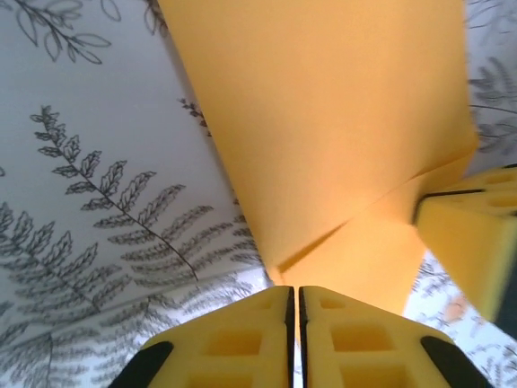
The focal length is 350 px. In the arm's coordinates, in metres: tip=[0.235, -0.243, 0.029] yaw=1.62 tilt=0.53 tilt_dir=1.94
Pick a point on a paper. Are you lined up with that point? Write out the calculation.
Paper: at (323, 92)
Going straight down, the gripper lands at: (269, 269)
Gap right in the picture ≈ 0.020 m
Gap up in the picture ≈ 0.053 m
Picture right, in the arm's axes = (cos(yaw), sin(yaw)) = (cos(1.62), sin(1.62)) = (-0.049, 0.999)
Picture up, in the arm's axes = (-sin(yaw), cos(yaw)) = (-0.999, -0.049)
Move = gap right × picture right + gap up × picture up = 0.020 × (-0.049, 0.999) + 0.053 × (-0.999, -0.049) = (-0.054, 0.017) m
Target = tip + move = (0.235, -0.243) + (-0.054, 0.017) = (0.181, -0.226) m
Length of the move = √((-0.054)² + 0.017²) = 0.057 m
Lined up (within 0.02 m)? 0.057 ≥ 0.02, so no
